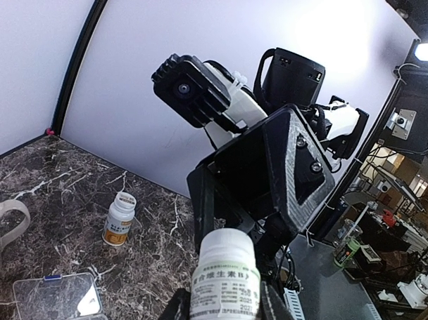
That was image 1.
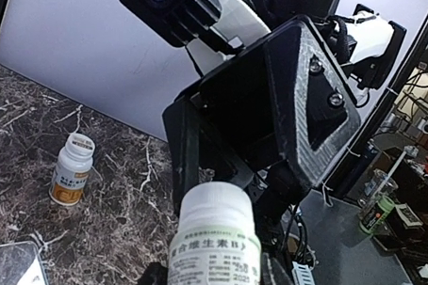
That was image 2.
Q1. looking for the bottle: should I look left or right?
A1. Left

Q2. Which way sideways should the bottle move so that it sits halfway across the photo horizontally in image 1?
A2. Right

